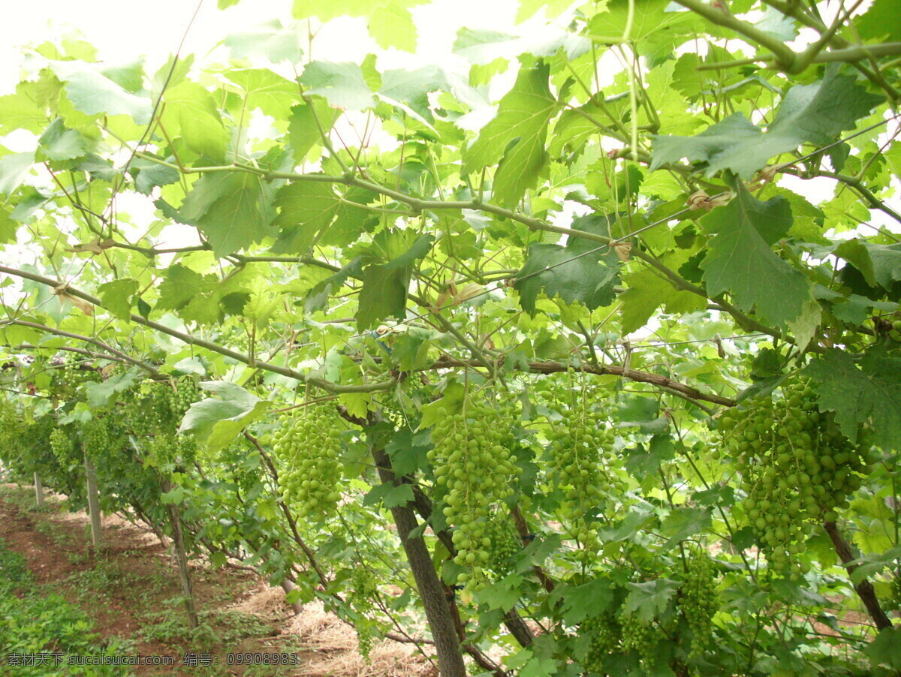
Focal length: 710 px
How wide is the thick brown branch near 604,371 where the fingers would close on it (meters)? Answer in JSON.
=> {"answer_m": 0.012}
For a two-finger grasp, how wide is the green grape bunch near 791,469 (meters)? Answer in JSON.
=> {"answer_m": 0.169}
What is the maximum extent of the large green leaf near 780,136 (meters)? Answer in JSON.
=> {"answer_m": 0.195}
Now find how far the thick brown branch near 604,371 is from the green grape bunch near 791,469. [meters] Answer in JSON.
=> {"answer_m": 0.357}
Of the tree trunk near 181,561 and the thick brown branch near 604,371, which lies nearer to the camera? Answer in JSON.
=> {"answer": "thick brown branch"}
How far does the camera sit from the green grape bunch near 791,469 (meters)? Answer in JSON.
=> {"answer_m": 0.765}
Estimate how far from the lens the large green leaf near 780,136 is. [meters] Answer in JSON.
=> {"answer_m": 0.579}
